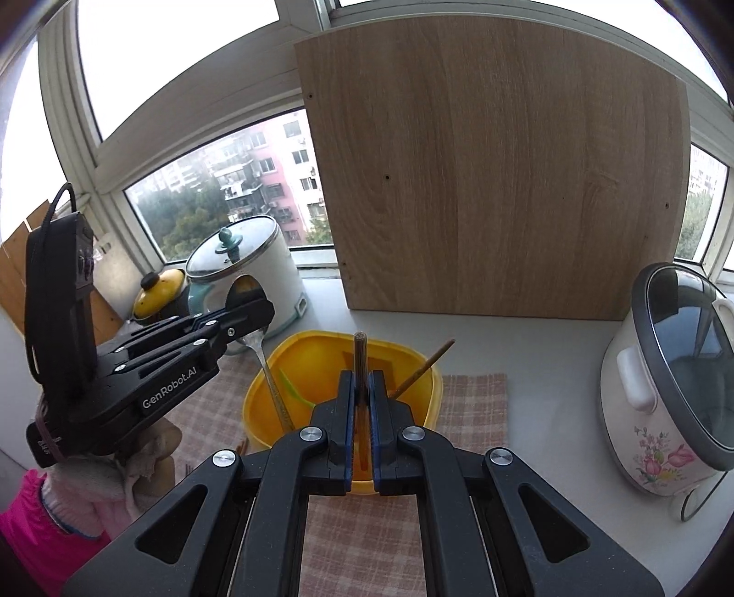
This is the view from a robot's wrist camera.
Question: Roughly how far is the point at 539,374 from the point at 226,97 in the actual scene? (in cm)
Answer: Approximately 59.6 cm.

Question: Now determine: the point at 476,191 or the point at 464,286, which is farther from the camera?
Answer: The point at 464,286.

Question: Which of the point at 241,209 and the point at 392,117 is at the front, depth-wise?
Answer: The point at 392,117.

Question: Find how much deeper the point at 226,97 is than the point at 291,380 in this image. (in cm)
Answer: Approximately 5.8 cm.

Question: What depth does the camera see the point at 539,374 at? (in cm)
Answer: Approximately 30.9 cm.

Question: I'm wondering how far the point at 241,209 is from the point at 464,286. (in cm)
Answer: Approximately 47.1 cm.

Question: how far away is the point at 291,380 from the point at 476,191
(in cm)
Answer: Approximately 29.0 cm.

